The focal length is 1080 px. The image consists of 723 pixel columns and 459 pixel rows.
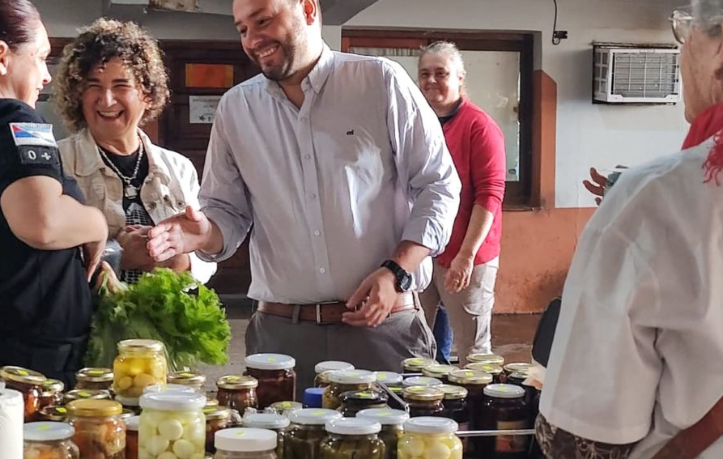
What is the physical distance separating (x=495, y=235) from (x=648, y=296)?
3.75 m

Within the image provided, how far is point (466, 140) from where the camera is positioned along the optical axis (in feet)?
16.0

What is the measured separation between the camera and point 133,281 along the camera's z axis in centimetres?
309

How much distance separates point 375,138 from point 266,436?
1.41 metres

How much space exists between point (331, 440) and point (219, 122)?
1.58m

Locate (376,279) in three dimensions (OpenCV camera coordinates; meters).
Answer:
(0.04, 0.13, 2.78)

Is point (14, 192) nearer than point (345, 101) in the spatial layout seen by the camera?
Yes

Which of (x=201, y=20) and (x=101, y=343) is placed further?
(x=201, y=20)

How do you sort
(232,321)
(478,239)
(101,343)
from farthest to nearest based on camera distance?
(232,321)
(478,239)
(101,343)

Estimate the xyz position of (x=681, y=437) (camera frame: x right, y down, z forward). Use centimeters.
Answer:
(41, 26, 136)

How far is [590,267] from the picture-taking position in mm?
1376

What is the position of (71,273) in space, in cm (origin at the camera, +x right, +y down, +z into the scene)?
(-63, 9, 238)

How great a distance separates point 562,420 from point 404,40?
7.70 m

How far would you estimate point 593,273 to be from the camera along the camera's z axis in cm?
137

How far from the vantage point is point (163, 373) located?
2.11 metres

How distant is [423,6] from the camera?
8718 mm

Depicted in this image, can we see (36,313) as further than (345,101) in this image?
No

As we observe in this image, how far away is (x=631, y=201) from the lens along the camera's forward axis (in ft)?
4.40

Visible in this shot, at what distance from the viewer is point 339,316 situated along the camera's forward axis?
2899mm

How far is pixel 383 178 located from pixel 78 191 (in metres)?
0.92

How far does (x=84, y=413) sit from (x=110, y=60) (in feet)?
5.61

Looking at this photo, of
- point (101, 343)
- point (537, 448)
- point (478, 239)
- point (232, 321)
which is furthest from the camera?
point (232, 321)

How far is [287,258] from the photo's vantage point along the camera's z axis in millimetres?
2961
